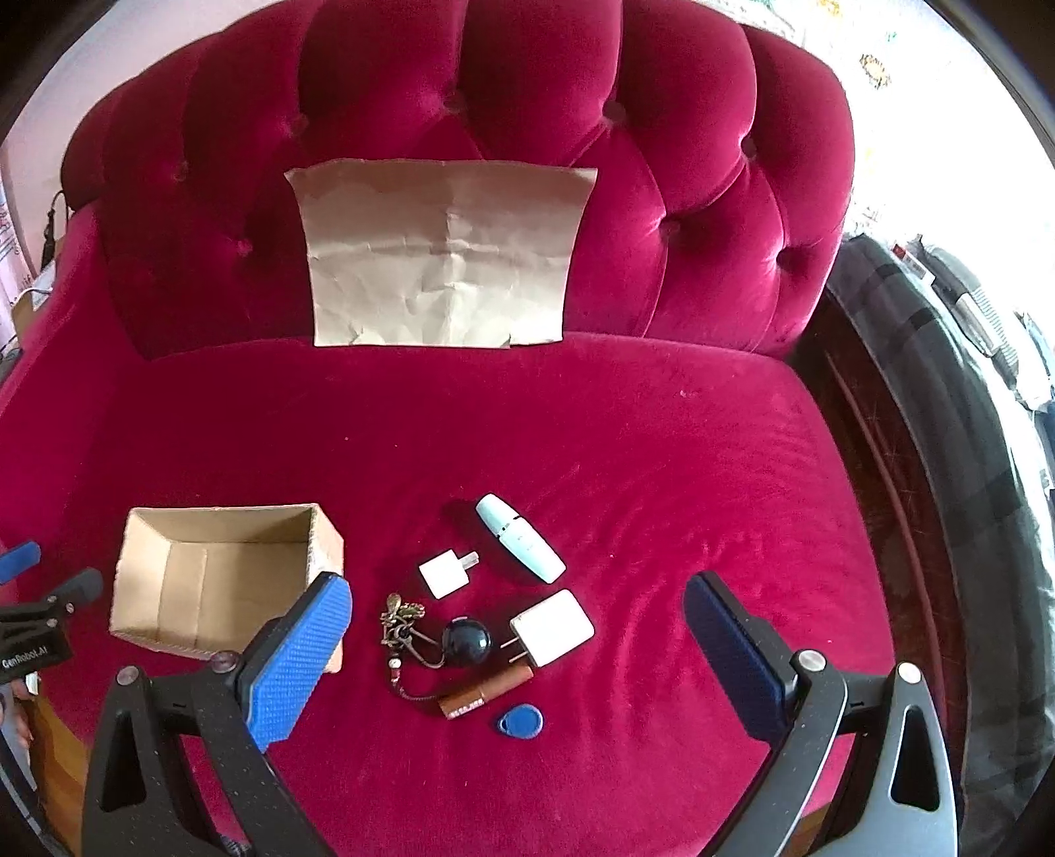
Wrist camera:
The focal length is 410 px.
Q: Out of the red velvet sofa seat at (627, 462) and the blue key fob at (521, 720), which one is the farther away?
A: the red velvet sofa seat
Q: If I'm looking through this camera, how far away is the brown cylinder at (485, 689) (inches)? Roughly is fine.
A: around 10in
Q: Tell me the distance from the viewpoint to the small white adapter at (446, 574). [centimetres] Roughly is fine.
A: around 30cm
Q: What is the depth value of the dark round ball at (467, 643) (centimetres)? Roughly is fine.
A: around 26cm
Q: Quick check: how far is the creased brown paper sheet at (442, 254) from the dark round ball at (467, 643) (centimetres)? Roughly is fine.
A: around 39cm
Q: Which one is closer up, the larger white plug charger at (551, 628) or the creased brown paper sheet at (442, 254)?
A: the larger white plug charger
